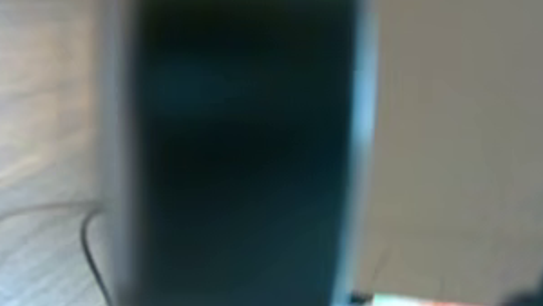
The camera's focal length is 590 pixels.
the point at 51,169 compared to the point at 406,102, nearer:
The point at 51,169
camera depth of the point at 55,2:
0.384 m
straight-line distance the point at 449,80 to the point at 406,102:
0.071 m
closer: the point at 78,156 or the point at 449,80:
The point at 78,156
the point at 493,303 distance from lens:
0.997 m
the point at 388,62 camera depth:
0.927 m
